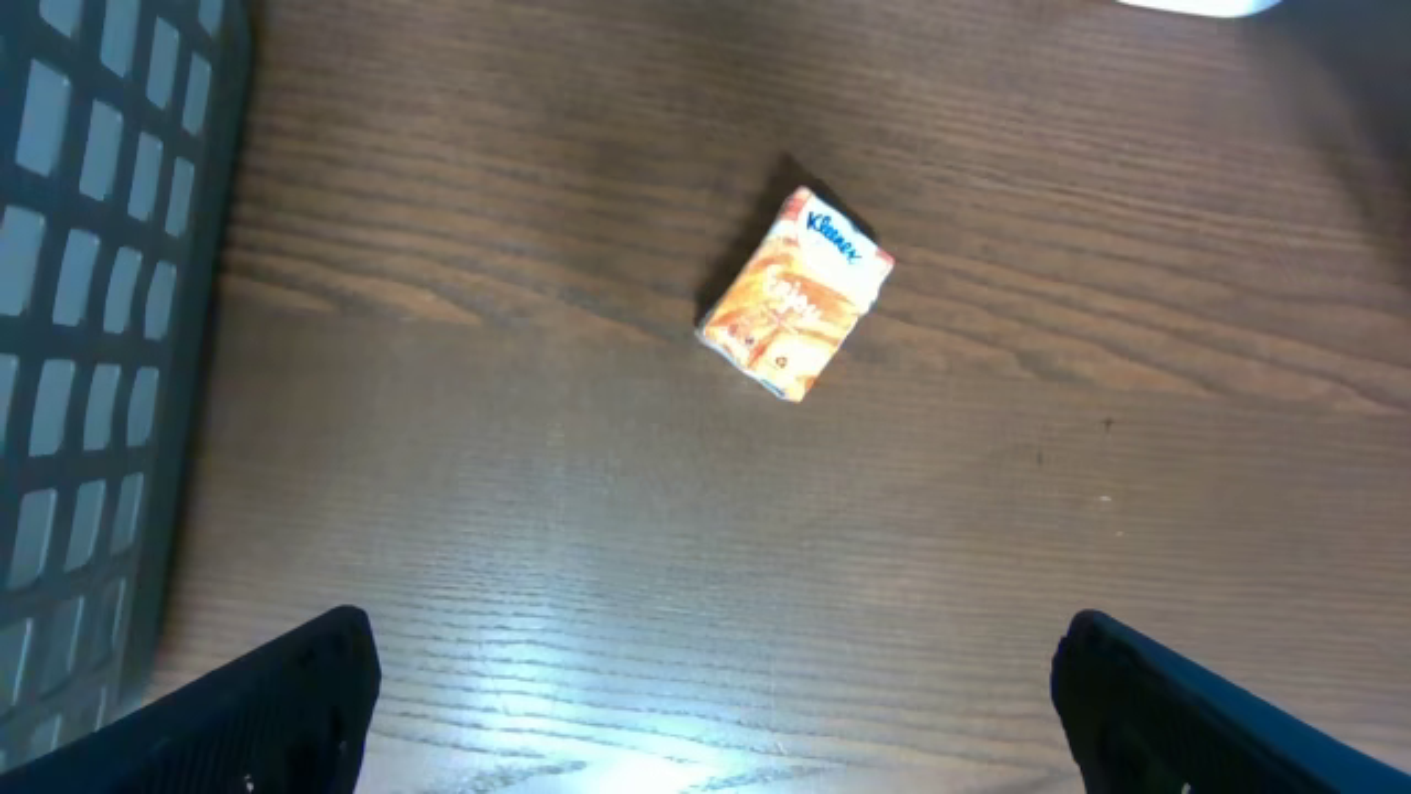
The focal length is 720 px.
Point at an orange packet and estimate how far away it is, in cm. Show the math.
Pixel: (796, 301)
Endpoints: (746, 371), (850, 223)
Size in the image = √((850 - 746)² + (371 - 223)²) = 181 px
Real size ≈ 7.4 cm
Distance from the camera = focal length × real size / size in the image = 720 × 7.4 / 181 = 29.4 cm
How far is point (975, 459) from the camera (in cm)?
33.1
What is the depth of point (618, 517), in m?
0.309
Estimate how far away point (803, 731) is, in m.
0.318
